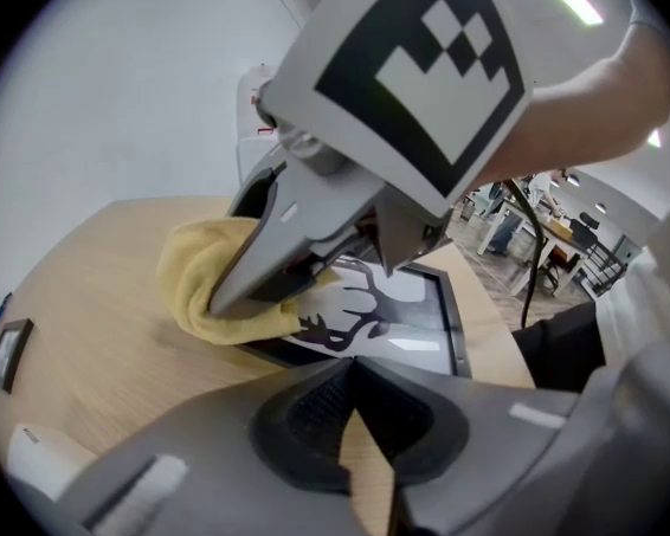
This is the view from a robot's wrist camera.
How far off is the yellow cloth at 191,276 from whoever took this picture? approx. 114 mm
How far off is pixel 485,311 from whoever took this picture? approx. 168 mm
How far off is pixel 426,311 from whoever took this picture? approx. 156 mm
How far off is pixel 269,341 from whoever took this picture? approx. 120 mm
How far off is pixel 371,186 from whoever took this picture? approx. 60 mm
